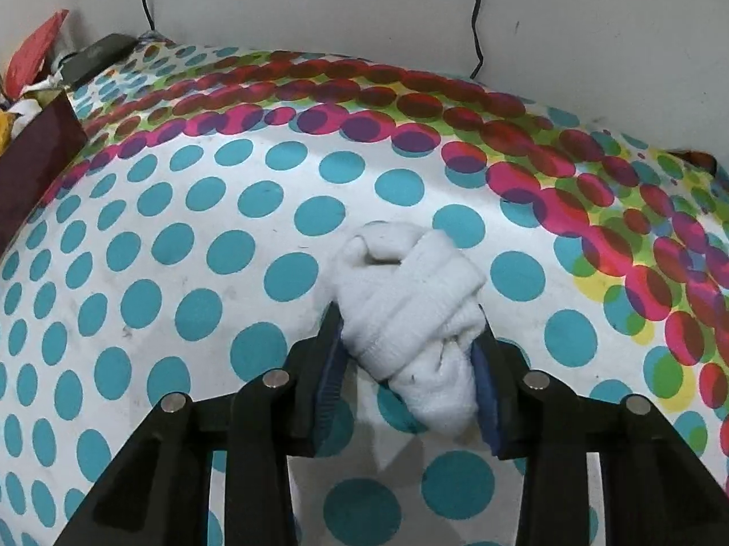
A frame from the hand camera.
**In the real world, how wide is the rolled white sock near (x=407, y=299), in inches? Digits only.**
1.6

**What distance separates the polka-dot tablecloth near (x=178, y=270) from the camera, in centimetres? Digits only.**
13.4

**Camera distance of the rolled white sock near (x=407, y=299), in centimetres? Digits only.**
9.7

